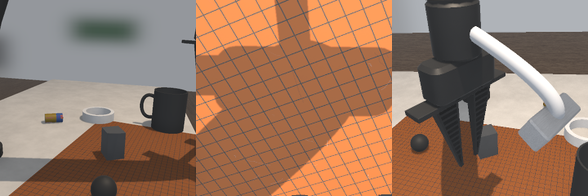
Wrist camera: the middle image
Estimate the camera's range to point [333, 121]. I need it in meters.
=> about 0.280 meters
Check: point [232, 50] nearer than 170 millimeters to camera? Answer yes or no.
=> no
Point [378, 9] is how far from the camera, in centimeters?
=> about 23.3 centimeters
